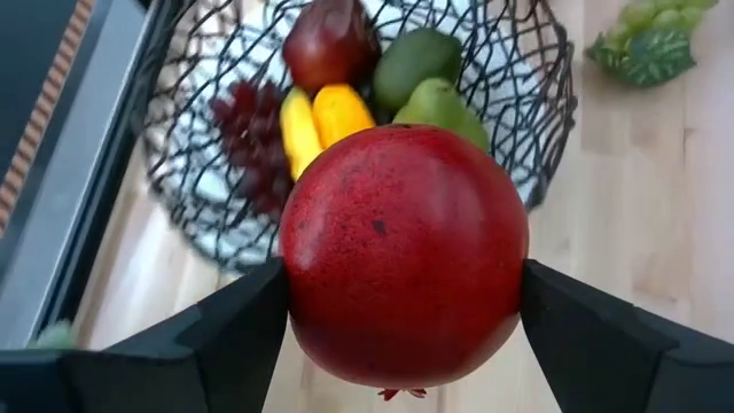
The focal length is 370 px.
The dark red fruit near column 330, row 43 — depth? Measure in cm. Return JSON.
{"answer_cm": 30.4}

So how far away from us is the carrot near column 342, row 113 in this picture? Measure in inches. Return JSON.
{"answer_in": 11.7}

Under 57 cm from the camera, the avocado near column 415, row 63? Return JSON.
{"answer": true}

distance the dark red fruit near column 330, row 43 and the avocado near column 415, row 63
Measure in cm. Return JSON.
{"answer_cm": 7.2}

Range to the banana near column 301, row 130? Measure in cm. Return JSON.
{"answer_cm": 30.2}

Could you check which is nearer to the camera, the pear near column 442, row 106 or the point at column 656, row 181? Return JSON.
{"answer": "pear near column 442, row 106"}

